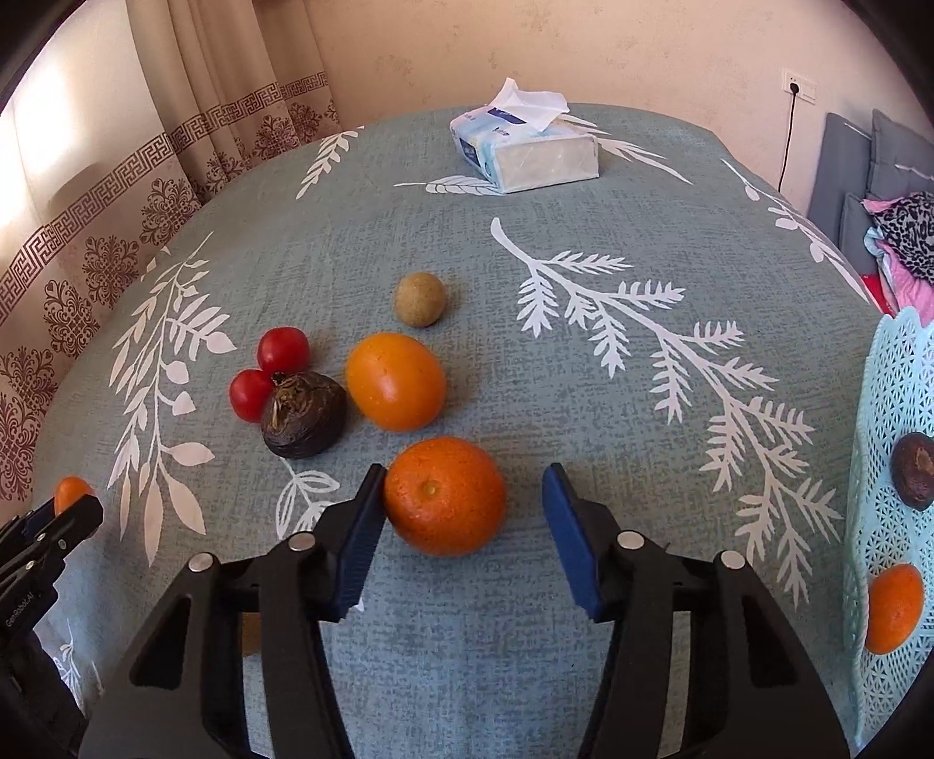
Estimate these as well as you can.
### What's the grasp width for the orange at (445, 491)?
0.036 m.

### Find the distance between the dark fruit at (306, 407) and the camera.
0.137 m.

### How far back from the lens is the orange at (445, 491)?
0.098 m.

